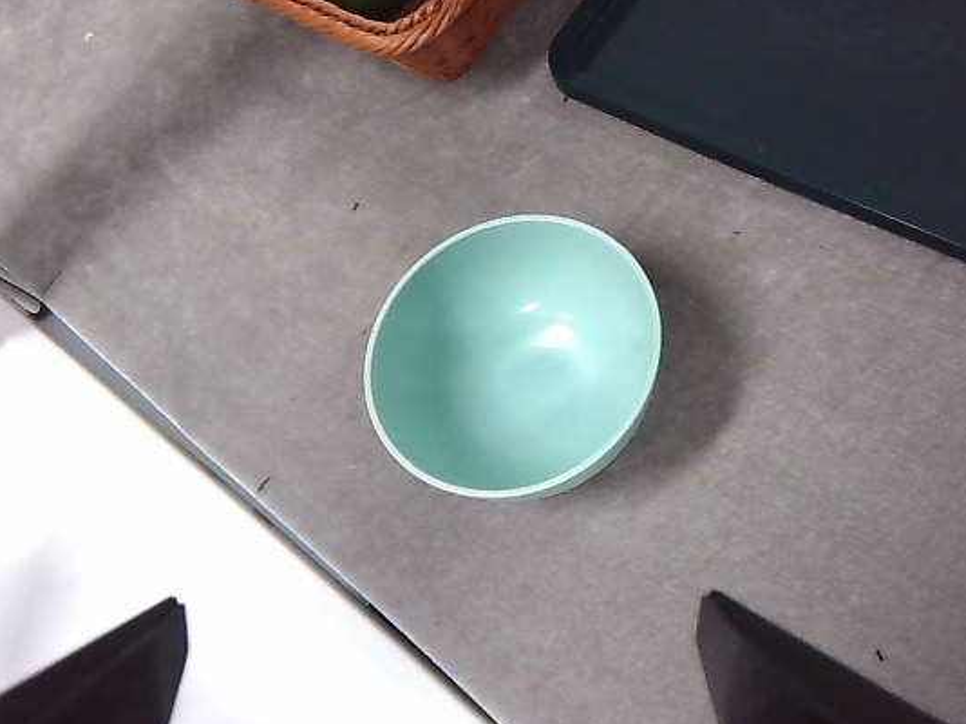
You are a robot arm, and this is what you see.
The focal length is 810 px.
how far is the hand from the teal bowl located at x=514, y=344 at the finger tips
Reply in plain English.

Distance is 25.7 cm.

From what the wrist cam shows, up or down to be dead-on the basket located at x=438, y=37? Reply in plain English.

Up, in its own frame.

Estimate how much forward motion is left before the fingertips draw even with the basket. Reply in plain English.

31.6 cm more.

How far left or right of the fingertips is the basket? Reply in plain English.

For the basket: 0.2 cm to the left.

